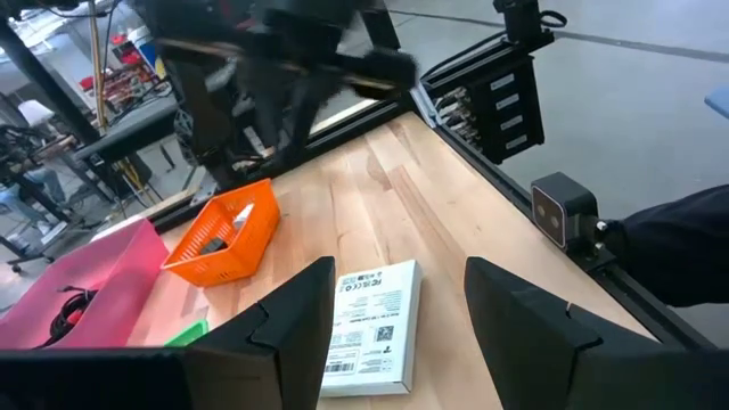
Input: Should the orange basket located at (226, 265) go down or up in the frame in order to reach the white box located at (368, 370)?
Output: down
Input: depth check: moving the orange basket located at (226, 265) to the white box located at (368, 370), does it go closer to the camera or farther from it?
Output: closer
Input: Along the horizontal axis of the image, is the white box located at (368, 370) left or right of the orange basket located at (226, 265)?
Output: right
